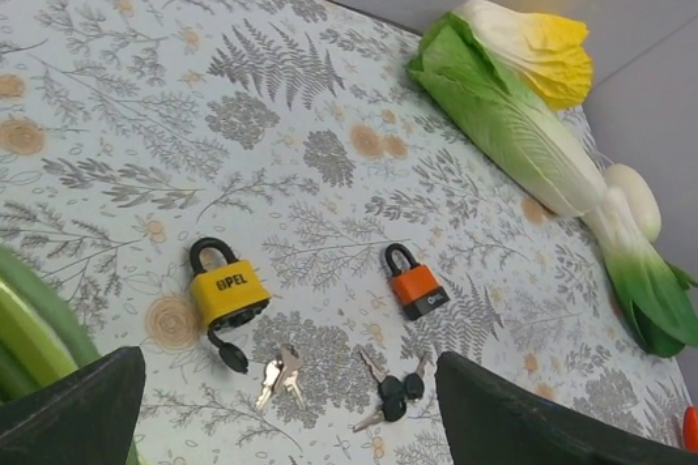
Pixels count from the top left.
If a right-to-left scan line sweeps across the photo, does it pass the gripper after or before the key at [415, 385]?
after
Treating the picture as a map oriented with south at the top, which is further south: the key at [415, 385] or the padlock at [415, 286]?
the padlock
